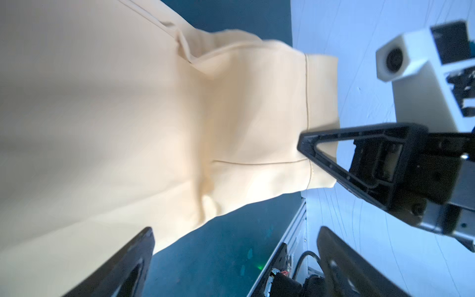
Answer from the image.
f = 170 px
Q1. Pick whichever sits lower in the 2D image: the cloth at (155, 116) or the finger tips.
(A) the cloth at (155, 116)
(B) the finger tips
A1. B

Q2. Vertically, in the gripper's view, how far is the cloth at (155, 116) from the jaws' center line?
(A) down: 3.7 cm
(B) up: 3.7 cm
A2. B

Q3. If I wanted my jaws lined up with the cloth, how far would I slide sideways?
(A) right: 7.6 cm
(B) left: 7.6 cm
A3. B

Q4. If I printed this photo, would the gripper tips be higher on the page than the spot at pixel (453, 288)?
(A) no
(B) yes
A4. B

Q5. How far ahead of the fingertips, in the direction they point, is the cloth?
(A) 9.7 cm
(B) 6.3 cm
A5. A

